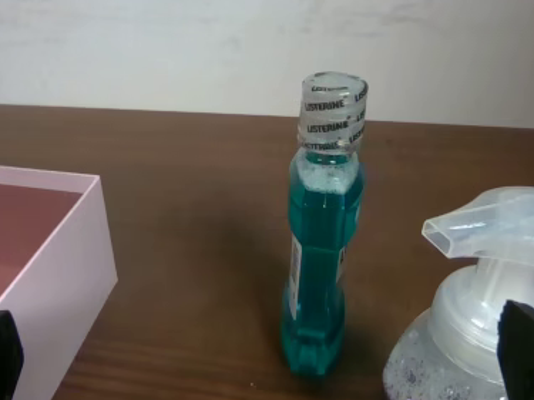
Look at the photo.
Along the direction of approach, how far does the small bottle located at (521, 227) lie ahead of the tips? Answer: 4.7 centimeters.
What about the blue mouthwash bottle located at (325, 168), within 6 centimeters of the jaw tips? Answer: no
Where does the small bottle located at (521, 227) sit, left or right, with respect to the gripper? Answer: Looks like right.
